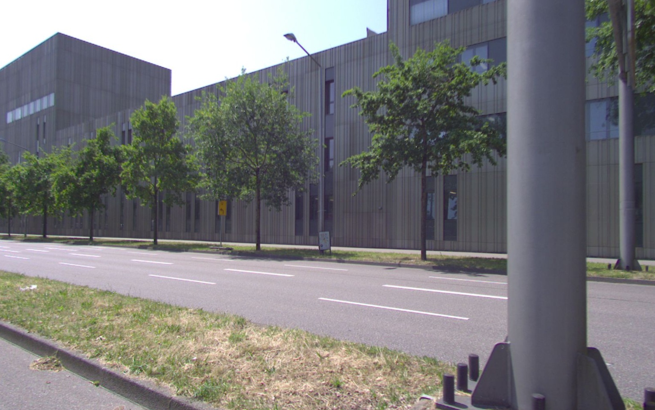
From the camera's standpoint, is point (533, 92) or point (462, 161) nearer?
point (533, 92)

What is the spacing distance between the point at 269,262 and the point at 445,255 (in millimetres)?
8671

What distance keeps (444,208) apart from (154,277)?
58.5ft

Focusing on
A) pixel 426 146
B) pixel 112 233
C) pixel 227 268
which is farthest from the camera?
pixel 112 233

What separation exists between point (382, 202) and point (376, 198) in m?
0.46

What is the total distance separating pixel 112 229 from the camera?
153ft

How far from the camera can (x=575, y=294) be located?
399 inches

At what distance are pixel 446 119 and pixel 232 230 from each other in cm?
2249

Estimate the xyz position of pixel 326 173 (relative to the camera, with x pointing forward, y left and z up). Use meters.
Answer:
(29.98, 0.08, 2.14)

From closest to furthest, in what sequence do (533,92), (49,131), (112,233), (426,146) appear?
(533,92) < (426,146) < (112,233) < (49,131)

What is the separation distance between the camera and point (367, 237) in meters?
27.7

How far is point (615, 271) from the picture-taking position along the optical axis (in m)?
14.1

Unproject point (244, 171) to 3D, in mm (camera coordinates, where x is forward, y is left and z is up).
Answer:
(23725, 4600, 1796)

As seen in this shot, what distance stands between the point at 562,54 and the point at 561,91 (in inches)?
7.3

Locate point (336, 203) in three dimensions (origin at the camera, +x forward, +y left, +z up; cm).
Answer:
(2926, -63, 12)

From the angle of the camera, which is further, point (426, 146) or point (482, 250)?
point (482, 250)

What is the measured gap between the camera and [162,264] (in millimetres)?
16469

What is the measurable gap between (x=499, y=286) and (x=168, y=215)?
35.7 metres

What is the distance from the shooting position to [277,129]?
26043 mm

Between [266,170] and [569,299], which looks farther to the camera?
[266,170]

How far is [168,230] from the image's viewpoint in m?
40.4

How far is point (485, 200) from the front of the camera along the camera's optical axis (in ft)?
77.6

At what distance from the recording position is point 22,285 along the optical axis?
7.99 m
